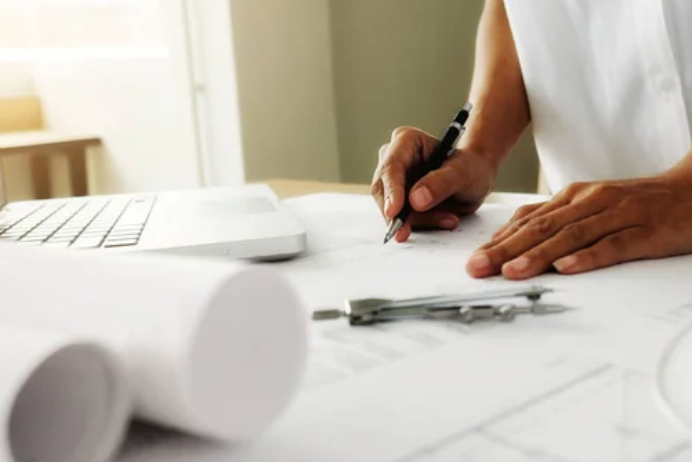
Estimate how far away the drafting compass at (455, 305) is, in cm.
42.0
